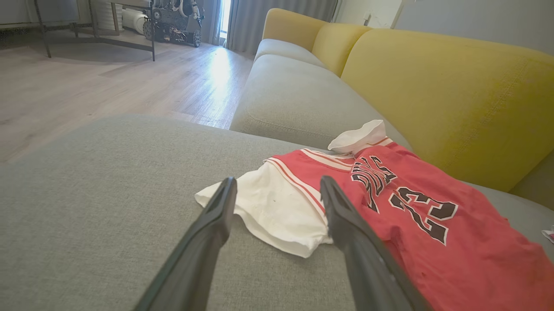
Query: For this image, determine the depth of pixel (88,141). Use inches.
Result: 11.2
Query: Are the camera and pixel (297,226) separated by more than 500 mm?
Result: No.
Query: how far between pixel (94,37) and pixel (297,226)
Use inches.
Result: 98.7
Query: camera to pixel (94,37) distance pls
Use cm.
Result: 174.7
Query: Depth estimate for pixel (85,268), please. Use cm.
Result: 15.3
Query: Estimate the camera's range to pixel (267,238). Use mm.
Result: 205
